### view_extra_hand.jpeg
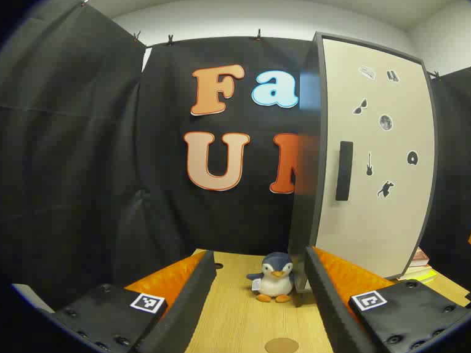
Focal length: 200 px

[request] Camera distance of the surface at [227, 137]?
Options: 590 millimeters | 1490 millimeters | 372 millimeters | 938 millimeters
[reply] 938 millimeters
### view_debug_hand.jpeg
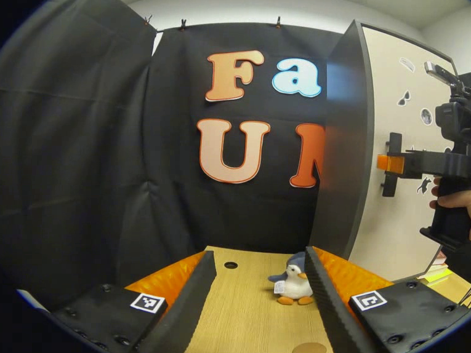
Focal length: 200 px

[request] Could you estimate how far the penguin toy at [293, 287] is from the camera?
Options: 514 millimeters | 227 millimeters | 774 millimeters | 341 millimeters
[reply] 514 millimeters
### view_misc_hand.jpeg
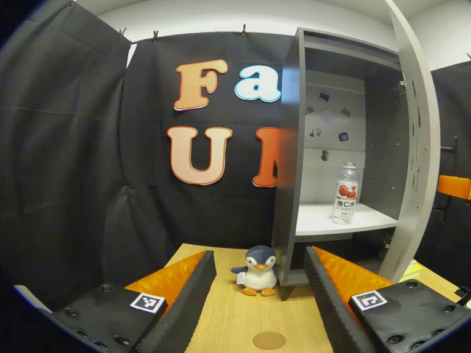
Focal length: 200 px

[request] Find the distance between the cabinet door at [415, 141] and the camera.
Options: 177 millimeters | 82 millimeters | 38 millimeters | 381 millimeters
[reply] 381 millimeters
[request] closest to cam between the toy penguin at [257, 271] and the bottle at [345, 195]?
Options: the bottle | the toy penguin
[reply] the bottle
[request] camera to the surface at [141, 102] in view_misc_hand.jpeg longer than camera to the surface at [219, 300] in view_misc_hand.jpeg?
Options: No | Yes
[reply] Yes
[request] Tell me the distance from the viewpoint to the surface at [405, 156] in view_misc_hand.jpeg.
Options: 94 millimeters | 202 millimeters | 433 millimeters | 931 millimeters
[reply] 433 millimeters
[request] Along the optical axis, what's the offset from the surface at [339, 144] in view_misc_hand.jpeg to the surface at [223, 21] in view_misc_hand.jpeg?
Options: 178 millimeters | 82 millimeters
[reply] 178 millimeters
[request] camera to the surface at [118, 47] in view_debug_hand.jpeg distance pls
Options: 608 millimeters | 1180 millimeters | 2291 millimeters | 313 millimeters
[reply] 608 millimeters
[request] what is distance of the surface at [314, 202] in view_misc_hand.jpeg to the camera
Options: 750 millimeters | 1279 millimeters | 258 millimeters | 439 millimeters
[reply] 750 millimeters
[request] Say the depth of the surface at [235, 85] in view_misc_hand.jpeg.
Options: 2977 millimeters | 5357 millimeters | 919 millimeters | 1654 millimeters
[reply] 919 millimeters
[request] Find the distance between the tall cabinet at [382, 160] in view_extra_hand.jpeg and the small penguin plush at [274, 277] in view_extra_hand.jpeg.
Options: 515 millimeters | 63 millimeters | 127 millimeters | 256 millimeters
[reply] 515 millimeters
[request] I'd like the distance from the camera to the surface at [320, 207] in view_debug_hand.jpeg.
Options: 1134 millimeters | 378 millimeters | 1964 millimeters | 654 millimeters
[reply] 654 millimeters
